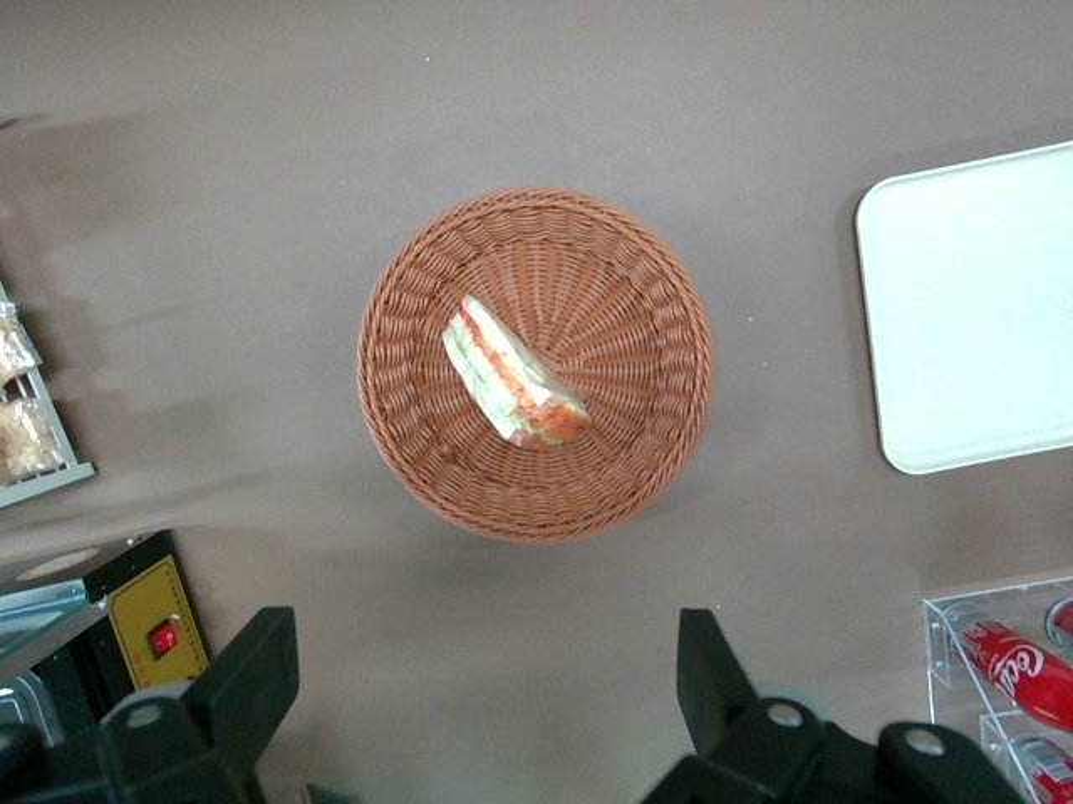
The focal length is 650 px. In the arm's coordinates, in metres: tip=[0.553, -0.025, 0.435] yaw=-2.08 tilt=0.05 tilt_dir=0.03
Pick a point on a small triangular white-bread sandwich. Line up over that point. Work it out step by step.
Small triangular white-bread sandwich: pixel (512, 376)
Spot straight below the gripper: (532, 426)
Gap right in the picture ≈ -0.015 m
Gap up in the picture ≈ 0.037 m
Picture right, in the arm's axes = (cos(yaw), sin(yaw)) = (cos(-2.08), sin(-2.08)) = (-0.487, -0.873)
Picture up, in the arm's axes = (-sin(yaw), cos(yaw)) = (0.873, -0.487)
Move = gap right × picture right + gap up × picture up = -0.015 × (-0.487, -0.873) + 0.037 × (0.873, -0.487) = (0.040, -0.005) m
Goal = tip + move = (0.553, -0.025) + (0.040, -0.005) = (0.593, -0.030) m
Distance to move = √(0.040² + (-0.005)²) = 0.040 m
Lined up already (within 0.02 m)? 0.040 ≥ 0.02, so no
